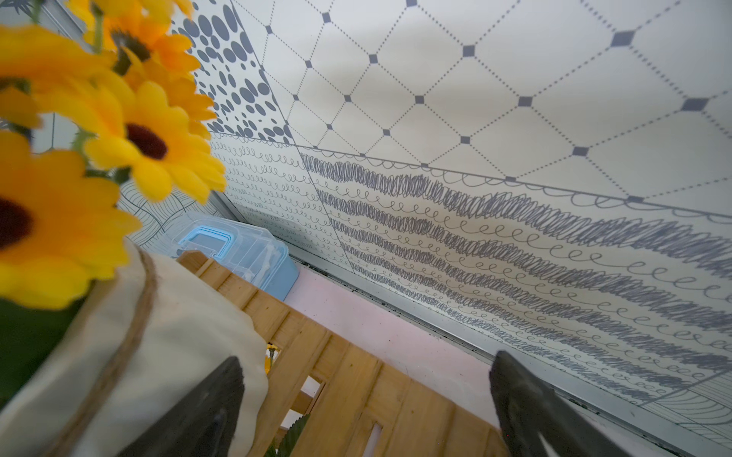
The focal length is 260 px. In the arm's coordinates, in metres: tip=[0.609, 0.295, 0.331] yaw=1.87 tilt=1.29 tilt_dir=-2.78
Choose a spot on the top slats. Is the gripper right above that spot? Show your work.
Top slats: at (357, 376)
Spot straight below the gripper: (377, 393)
Gap right in the picture ≈ -0.008 m
Gap up in the picture ≈ 0.007 m
Picture right, in the arm's axes = (cos(yaw), sin(yaw)) = (cos(1.87), sin(1.87)) = (-0.295, 0.956)
Picture up, in the arm's axes = (-sin(yaw), cos(yaw)) = (-0.956, -0.295)
Move = gap right × picture right + gap up × picture up = -0.008 × (-0.295, 0.956) + 0.007 × (-0.956, -0.295) = (-0.004, -0.010) m
New position = tip + move = (0.609, 0.295) + (-0.004, -0.010) = (0.605, 0.285) m
Distance to move = √((-0.004)² + (-0.010)²) = 0.011 m
Lined up (within 0.02 m)? 0.011 < 0.02, so yes
